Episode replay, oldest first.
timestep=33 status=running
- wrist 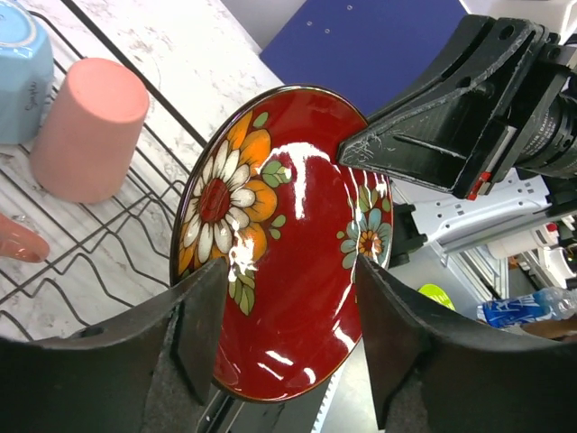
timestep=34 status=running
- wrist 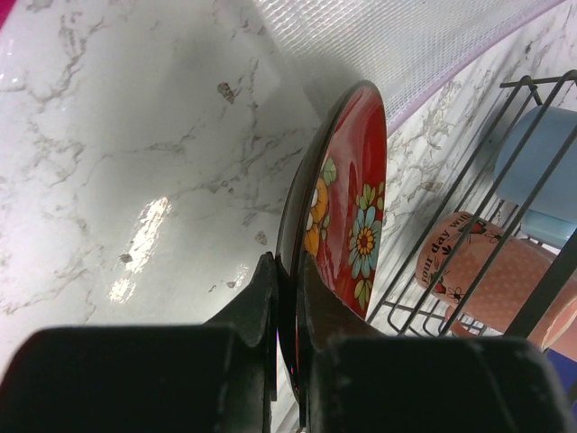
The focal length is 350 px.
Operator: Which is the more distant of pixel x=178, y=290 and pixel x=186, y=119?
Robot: Pixel x=178, y=290
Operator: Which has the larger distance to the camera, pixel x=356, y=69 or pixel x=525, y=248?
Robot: Pixel x=525, y=248
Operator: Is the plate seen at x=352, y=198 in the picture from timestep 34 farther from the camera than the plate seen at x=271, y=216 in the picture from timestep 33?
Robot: Yes
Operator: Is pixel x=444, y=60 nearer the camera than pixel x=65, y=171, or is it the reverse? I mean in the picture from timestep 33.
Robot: Pixel x=444, y=60
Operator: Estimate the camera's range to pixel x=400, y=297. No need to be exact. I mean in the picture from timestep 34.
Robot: Approx. 32 centimeters
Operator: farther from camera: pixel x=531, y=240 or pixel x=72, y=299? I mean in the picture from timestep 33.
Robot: Pixel x=531, y=240
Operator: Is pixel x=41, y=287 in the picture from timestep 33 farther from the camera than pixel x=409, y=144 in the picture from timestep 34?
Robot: Yes
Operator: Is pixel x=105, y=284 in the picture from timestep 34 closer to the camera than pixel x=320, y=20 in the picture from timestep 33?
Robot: Yes
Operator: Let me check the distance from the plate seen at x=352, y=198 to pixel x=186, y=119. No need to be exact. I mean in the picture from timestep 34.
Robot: Approx. 10 centimeters
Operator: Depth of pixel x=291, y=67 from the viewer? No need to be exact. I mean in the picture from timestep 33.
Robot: Approx. 68 centimeters
